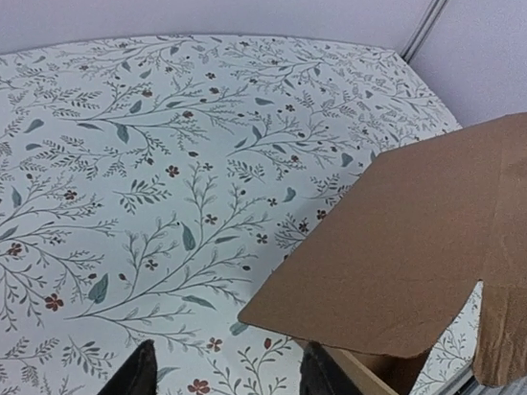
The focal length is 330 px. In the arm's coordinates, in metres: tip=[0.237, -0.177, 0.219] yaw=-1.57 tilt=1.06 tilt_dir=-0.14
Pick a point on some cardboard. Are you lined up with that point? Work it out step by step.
Cardboard: pixel (439, 218)
Where the gripper would land, going straight down: (173, 377)
Gap right in the picture: about 0.176 m
Gap up in the picture: about 0.097 m
Picture right, in the arm's axes = (cos(yaw), sin(yaw)) = (cos(-1.57), sin(-1.57)) = (0.001, -1.000)
Picture up, in the arm's axes = (-sin(yaw), cos(yaw)) = (1.000, 0.001)
Move = gap right * picture right + gap up * picture up = 0.176 * (0.001, -1.000) + 0.097 * (1.000, 0.001) = (0.097, -0.176) m
New position = tip + move = (0.237, -0.177) + (0.097, -0.176) = (0.334, -0.353) m
Distance to move = sqrt(0.097^2 + (-0.176)^2) = 0.201 m
Lined up (within 0.02 m)? 0.201 >= 0.02, so no
